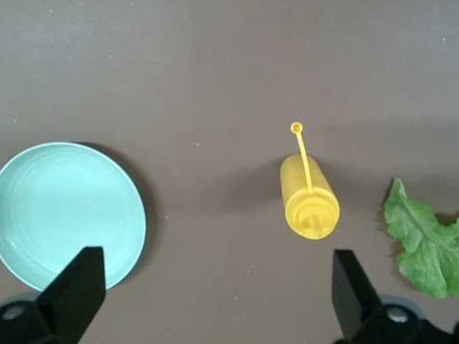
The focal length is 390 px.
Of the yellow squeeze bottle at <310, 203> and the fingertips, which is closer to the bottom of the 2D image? The fingertips
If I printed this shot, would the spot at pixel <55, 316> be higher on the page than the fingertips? No
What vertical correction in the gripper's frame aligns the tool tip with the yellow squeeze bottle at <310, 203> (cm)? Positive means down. 3.3
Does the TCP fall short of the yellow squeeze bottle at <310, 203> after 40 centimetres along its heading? No
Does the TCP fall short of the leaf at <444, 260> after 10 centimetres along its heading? Yes
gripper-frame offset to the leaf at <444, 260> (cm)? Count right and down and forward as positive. (25.5, 15.2, 29.2)
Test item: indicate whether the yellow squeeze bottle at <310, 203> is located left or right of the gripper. right
